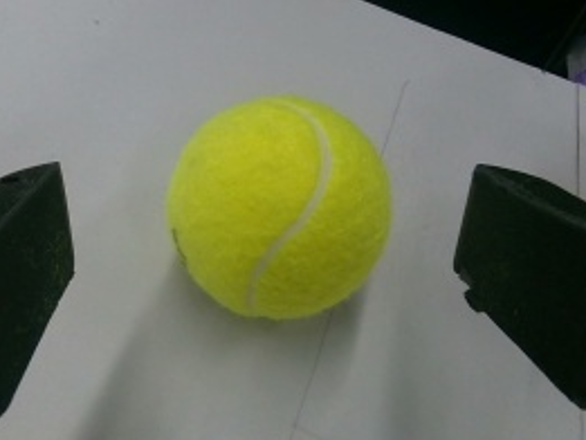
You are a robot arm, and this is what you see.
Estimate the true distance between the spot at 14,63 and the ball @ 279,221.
Around 6.2 in.

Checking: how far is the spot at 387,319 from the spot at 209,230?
Around 3.4 in, point to point.

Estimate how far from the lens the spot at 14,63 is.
Roughly 7.8 in.

